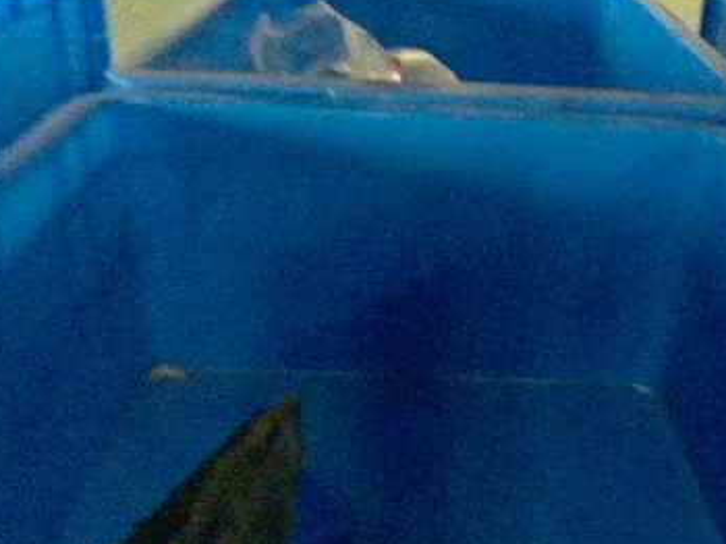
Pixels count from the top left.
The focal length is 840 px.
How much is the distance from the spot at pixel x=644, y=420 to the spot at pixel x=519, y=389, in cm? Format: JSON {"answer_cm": 7}
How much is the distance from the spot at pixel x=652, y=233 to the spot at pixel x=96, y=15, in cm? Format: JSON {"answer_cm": 63}
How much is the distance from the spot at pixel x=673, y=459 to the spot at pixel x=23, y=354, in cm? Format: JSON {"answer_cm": 30}
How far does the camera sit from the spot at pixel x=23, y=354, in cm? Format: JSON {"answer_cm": 34}
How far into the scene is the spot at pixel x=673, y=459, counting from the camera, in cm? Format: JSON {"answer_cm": 41}
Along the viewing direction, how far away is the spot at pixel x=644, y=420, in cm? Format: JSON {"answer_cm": 43}
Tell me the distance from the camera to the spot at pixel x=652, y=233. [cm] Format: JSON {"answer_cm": 42}
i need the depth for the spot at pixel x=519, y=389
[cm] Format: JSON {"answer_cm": 46}
